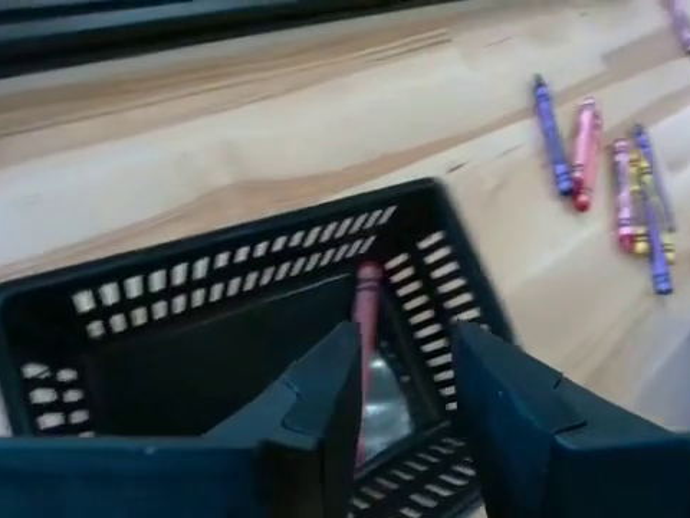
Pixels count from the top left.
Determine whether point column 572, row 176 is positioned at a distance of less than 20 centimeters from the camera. no
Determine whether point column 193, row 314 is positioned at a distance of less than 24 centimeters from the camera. yes
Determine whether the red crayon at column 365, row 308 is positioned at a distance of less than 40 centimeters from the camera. yes
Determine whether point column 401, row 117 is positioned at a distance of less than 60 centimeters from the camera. yes
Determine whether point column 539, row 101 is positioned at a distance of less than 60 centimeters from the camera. yes
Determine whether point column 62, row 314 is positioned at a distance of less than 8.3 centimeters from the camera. no
